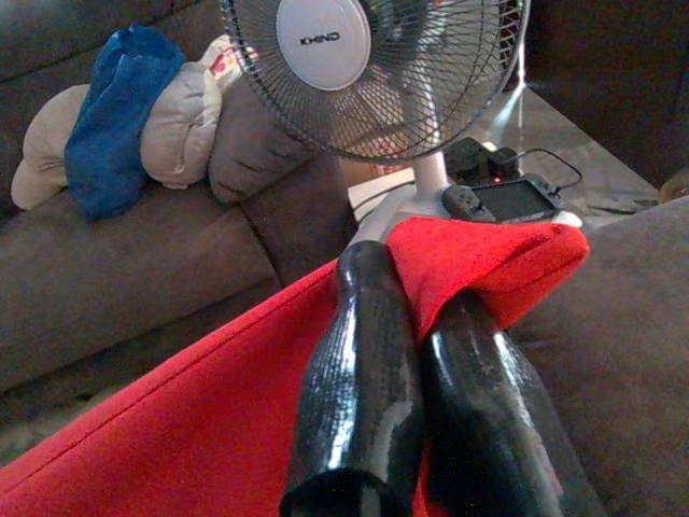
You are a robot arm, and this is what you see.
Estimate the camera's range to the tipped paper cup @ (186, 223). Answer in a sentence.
I can't spot any tipped paper cup.
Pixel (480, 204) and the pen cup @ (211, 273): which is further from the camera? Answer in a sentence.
I can't answer that: there isn't a pen cup in the photo.
